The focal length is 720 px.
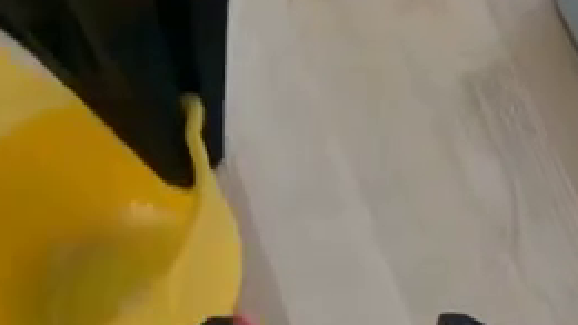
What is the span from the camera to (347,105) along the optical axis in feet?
1.042

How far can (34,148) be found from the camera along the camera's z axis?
189 millimetres

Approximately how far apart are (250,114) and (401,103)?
0.068 metres

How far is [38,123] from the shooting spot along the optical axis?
18.5 cm

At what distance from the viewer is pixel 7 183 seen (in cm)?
18.8

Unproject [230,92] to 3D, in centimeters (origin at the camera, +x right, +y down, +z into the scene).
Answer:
(-2.6, -2.9, 31.1)

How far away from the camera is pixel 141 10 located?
0.482ft

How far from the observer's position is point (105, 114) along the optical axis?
0.540 feet

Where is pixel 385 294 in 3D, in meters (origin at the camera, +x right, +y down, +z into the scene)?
(0.038, 0.052, 0.283)

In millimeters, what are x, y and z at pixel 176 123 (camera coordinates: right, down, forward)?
(-26, -9, 167)

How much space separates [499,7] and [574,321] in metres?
0.153

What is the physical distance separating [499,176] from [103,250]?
18.2cm

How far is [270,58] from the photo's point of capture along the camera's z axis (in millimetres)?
321

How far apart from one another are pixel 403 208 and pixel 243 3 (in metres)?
0.117

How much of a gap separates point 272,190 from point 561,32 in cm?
16.7

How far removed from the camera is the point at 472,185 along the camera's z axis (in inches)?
12.23

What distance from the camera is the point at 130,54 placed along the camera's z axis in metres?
0.150

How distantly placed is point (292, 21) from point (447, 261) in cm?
12.7
